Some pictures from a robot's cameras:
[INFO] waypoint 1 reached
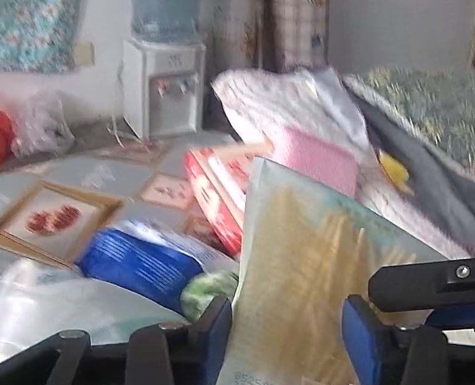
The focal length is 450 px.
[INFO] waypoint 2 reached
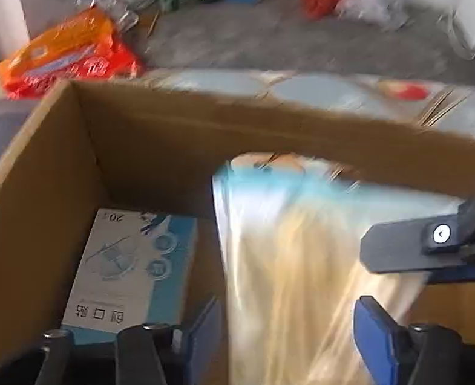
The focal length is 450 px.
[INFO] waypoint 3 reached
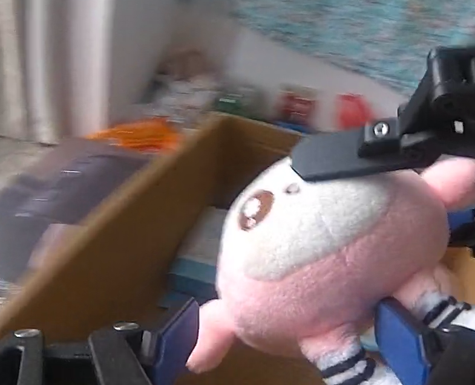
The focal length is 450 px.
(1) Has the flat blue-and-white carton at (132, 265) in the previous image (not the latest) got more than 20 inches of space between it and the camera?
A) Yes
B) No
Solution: B)
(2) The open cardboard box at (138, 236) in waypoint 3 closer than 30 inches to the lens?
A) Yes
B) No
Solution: A)
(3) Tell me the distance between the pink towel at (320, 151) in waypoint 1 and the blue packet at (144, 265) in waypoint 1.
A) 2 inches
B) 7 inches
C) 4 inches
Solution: B)
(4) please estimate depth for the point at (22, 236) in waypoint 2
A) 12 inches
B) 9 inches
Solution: B)
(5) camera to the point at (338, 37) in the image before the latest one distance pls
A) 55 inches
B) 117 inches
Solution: A)
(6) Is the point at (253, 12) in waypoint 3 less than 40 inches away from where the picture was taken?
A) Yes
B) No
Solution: B)
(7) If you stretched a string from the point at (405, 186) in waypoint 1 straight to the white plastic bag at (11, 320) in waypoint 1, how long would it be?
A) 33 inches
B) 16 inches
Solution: B)
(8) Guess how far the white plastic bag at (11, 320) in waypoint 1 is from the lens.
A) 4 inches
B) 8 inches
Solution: B)
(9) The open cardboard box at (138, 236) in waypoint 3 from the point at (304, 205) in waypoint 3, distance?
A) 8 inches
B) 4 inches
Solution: A)
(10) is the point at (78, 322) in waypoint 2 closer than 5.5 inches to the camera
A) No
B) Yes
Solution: A)
